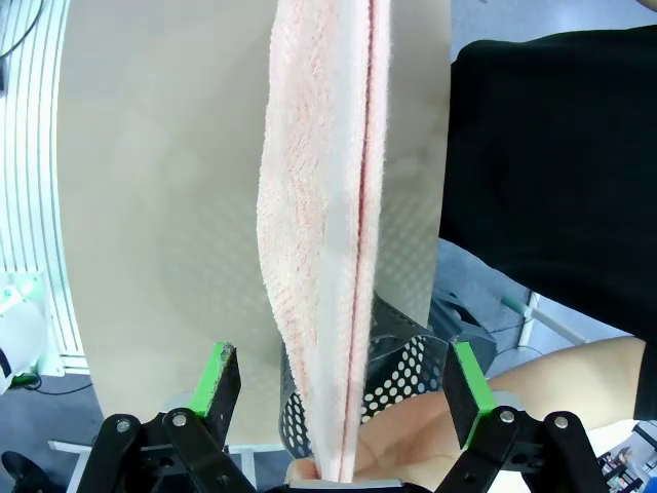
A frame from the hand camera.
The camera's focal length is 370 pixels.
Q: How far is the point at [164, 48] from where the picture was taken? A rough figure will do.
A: 42 cm
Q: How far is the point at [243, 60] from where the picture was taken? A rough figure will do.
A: 45 cm
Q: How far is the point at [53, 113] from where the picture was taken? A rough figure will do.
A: 51 cm
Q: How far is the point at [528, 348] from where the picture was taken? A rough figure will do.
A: 188 cm
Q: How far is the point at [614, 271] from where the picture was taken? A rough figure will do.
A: 33 cm
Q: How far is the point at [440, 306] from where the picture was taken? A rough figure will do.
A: 144 cm
